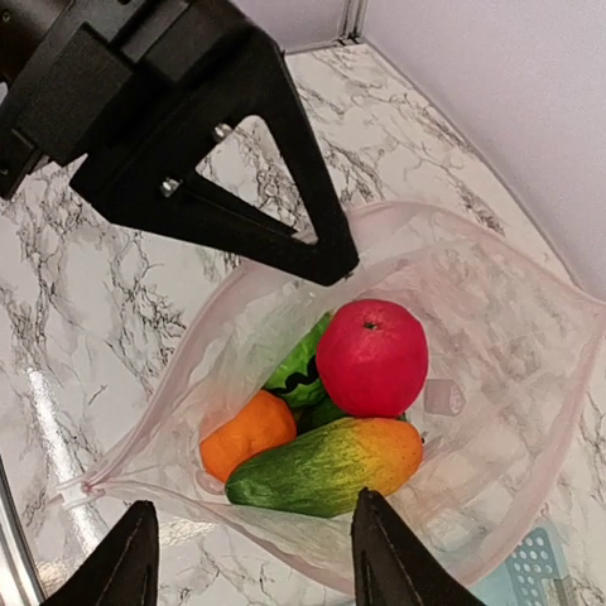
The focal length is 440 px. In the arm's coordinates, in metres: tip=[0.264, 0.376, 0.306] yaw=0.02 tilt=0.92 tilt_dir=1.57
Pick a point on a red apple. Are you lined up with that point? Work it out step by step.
Red apple: at (373, 347)
Spot straight below the gripper: (240, 510)
Error right in the image: about 0.076 m
Error up in the image: about 0.089 m
Image right, in the arm's axes = (cos(yaw), sin(yaw)) = (cos(0.02), sin(0.02)) = (1.000, 0.020)
Image up, in the arm's axes = (-sin(yaw), cos(yaw)) = (-0.020, 1.000)
Move = error right * image right + error up * image up = 0.076 * (1.000, 0.020) + 0.089 * (-0.020, 1.000) = (0.074, 0.091) m
New position = tip + move = (0.264, 0.376) + (0.074, 0.091) = (0.338, 0.467) m
Distance to move = sqrt(0.074^2 + 0.091^2) = 0.117 m
Lined up (within 0.02 m)? 0.117 >= 0.02, so no
